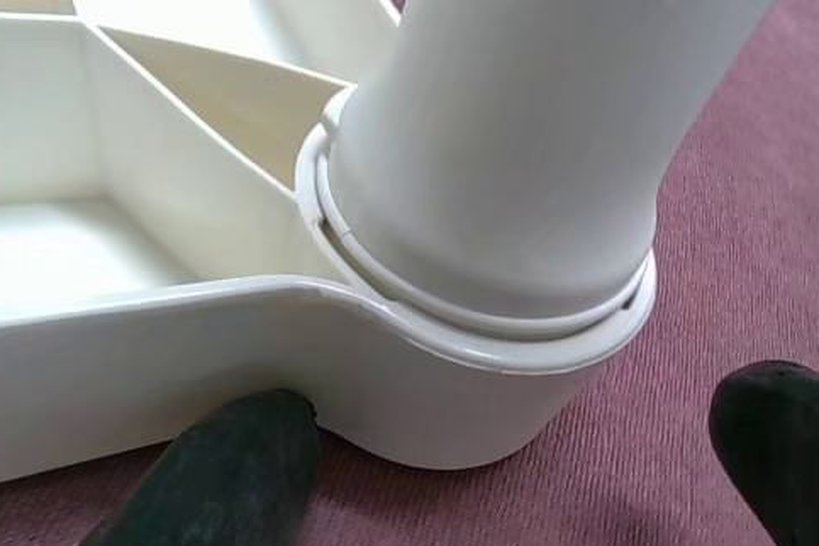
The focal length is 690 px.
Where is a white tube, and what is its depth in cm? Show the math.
Location: (502, 156)
Opposite edges: (401, 24), (669, 156)
Apparent size = √((669 − 401)² + (156 − 24)²) = 299 px
True size ≈ 3.2 cm
Depth = focal length × true size ÷ apparent size = 690 × 3.2 ÷ 299 = 7.4 cm
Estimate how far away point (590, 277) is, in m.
0.082
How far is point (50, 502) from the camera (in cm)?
9.0
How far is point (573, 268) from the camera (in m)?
0.080
